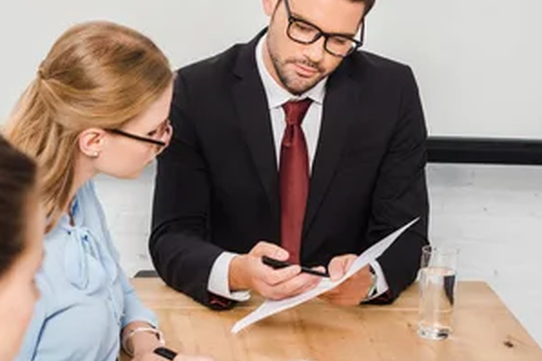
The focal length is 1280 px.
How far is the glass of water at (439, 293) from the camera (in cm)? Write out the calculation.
Edges: (437, 247), (435, 340)
Real size ~ 15.8 cm
Size in the image = sqrt((437 - 435)**2 + (340 - 247)**2) = 93 px
Depth = focal length * real size / size in the image = 1280 * 15.8 / 93 = 217.5 cm
